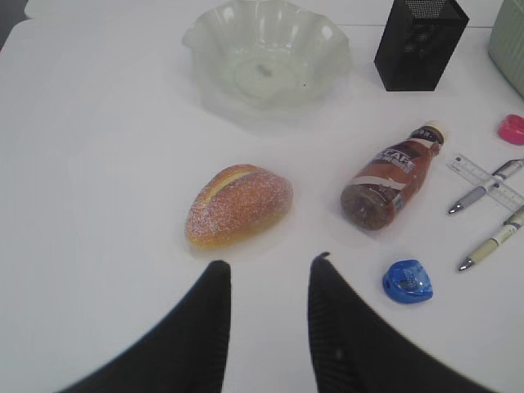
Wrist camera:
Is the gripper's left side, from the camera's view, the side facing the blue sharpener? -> no
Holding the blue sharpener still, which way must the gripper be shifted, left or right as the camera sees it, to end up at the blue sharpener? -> right
